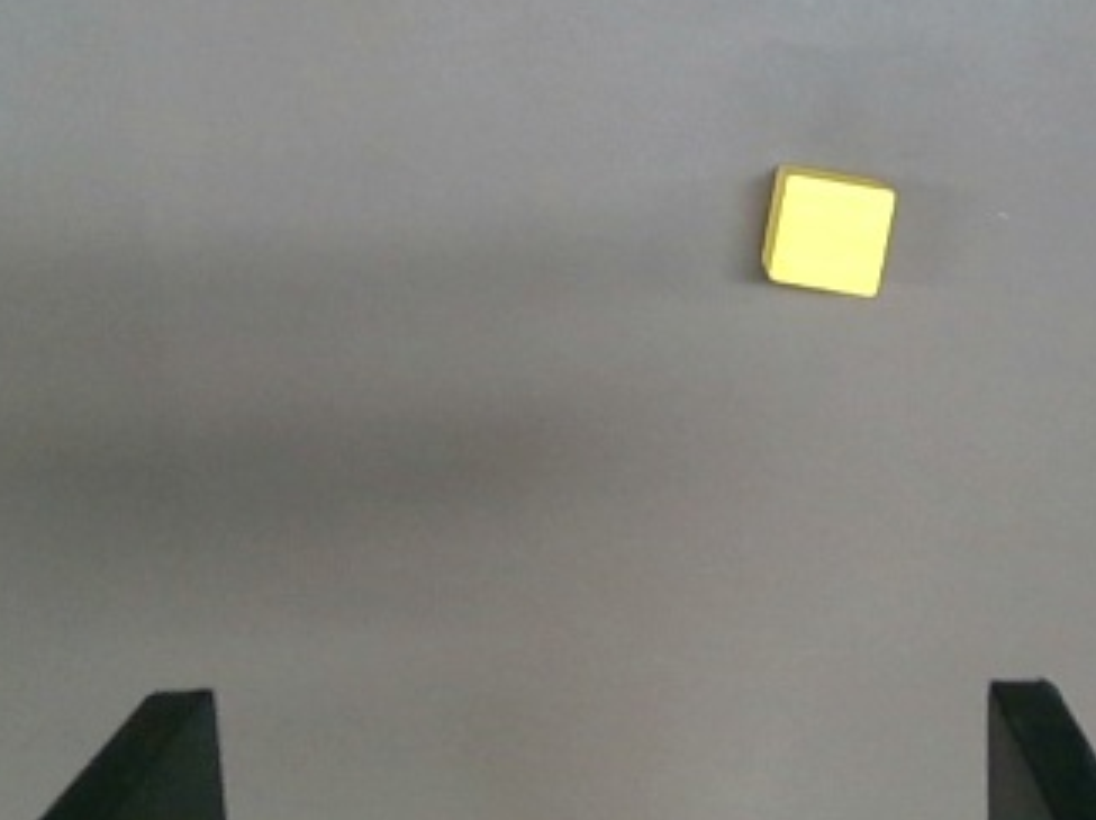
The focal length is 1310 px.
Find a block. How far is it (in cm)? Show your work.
Pixel: (827, 234)
Endpoints: (763, 222), (887, 240)
Span in the image = sqrt((887 - 763)^2 + (240 - 222)^2) = 125 px
Actual span ≈ 5.6 cm
Depth = focal length * actual span / span in the image = 1310 * 5.6 / 125 = 58.7 cm
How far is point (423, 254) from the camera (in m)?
0.636
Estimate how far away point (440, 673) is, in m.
0.670
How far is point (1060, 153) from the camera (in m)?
0.634
